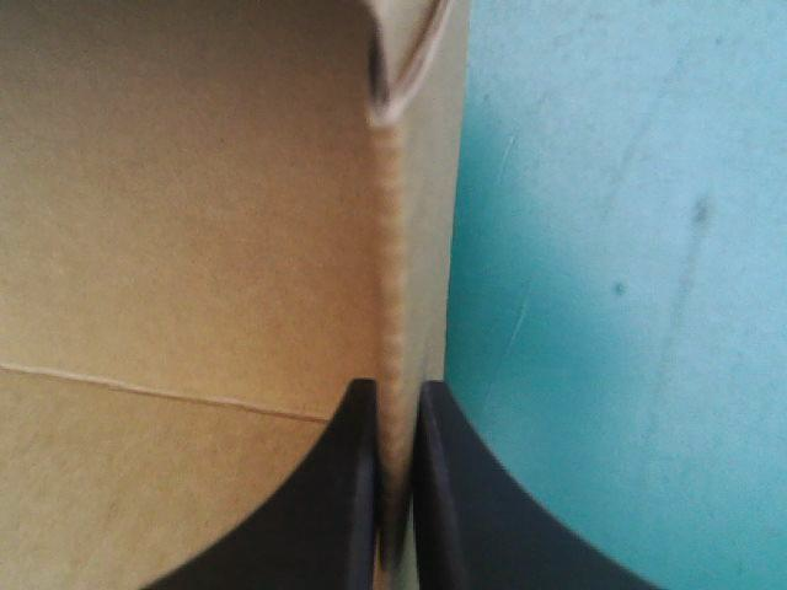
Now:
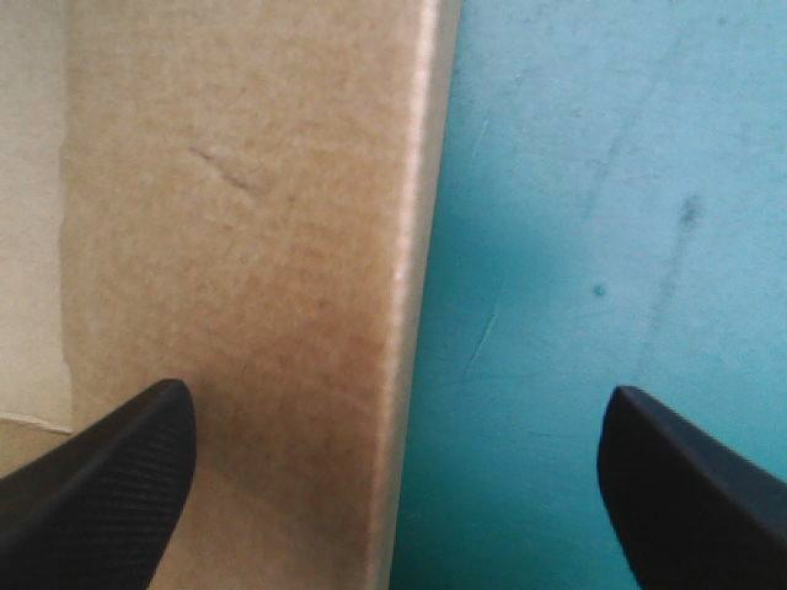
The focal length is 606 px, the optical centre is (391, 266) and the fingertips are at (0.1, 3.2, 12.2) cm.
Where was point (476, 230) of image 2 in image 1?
[505, 233]
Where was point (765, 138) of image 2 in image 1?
[766, 142]
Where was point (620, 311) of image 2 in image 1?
[641, 307]
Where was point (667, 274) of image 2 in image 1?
[684, 271]
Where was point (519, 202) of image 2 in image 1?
[543, 207]
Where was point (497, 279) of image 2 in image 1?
[525, 278]
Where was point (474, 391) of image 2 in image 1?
[507, 379]
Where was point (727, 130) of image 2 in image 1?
[731, 137]
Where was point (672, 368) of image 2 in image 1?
[694, 363]
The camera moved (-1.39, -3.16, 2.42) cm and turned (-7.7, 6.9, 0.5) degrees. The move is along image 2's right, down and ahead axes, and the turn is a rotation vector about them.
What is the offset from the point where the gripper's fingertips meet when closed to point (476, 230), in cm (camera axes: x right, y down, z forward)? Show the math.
Same point in image 1: (505, 233)
Lens distortion: small
Corrected for the turn = (505, 233) rotated by (7.7, -6.9, -0.5) degrees = (431, 151)
Disparity in y = 151 - 230 = -79 px
Pixels from centre = 151 - 266 = -115 px
Depth = (focal length * move down - pixels from centre * move ahead) / disparity = (606 * (-3.16) - (-115) * 2.42) / (-79) = (-1914.96 - (-278.3)) / (-79) = -1636.66 / (-79) = 20.7 cm
Right of the camera = (x - centre x) * depth / focal length = (476 - 391) * 20.7 / 606 = 2.9 cm
Down from the camera = (y - centre y) * depth / focal length = (230 - 266) * 20.7 / 606 = -1.2 cm
From the fingertips = (right, down, depth) - fingertips = (2.9, -1.2, 20.7) - (0.1, 3.2, 12.2) = (2.8, -4.4, 8.5) cm
Between the fingers? no
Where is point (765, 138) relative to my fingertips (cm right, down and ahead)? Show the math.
Same point in image 1: (766, 142)
Lens distortion: small
Corrected for the turn = (766, 142) rotated by (7.7, -6.9, -0.5) degrees = (682, 62)
Disparity in x = 682 - 765 = -83 px
Pixels from centre = 682 - 391 = 291 px
Depth = (focal length * move right - pixels from centre * move ahead) / disparity = (606 * (-1.39) - 291 * 2.42) / (-83) = (-842.34 - 704.22) / (-83) = -1546.56 / (-83) = 18.6 cm
Right of the camera = (x - centre x) * depth / focal length = (765 - 391) * 18.6 / 606 = 11.5 cm
Down from the camera = (y - centre y) * depth / focal length = (138 - 266) * 18.6 / 606 = -3.9 cm
From the fingertips = (right, down, depth) - fingertips = (11.5, -3.9, 18.6) - (0.1, 3.2, 12.2) = (11.4, -7.1, 6.4) cm
Between the fingers? no
